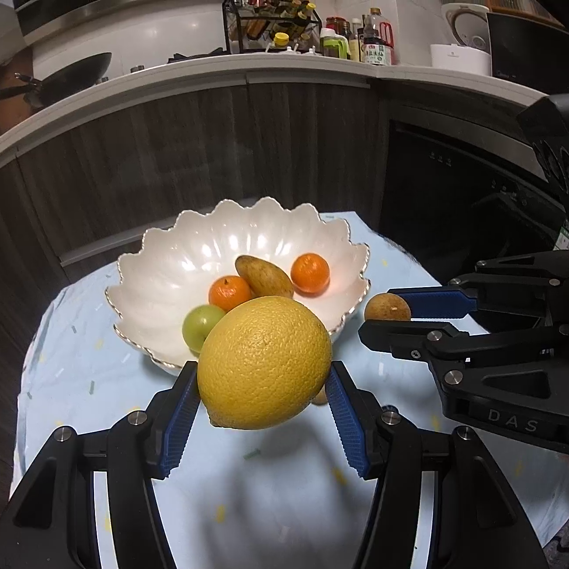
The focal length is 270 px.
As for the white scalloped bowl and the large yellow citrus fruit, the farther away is the white scalloped bowl.
